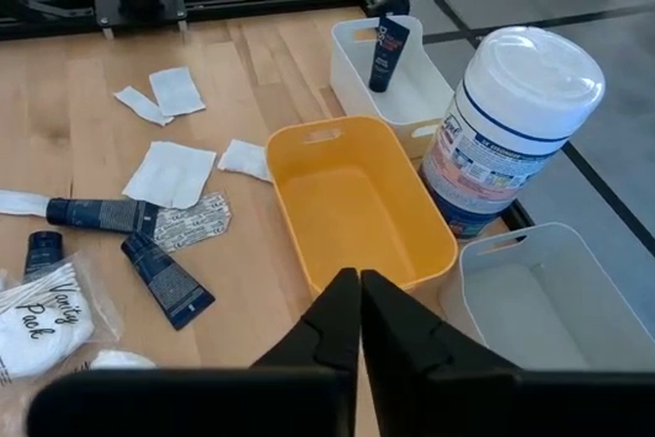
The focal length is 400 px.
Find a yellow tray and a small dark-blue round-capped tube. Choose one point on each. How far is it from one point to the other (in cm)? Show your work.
Yellow tray: at (363, 217), depth: about 47.1 cm
Small dark-blue round-capped tube: at (393, 32), depth: about 51.7 cm
Difference in the image plane: about 24.3 cm
Depth difference = 51.7 - 47.1 = 4.6 cm
Straight-line distance = sqrt(difference in the image plane^2 + depth difference^2) = sqrt(24.3^2 + 4.6^2) = 24.7 cm
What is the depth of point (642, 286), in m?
1.48
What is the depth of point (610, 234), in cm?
158.6
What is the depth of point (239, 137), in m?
0.52
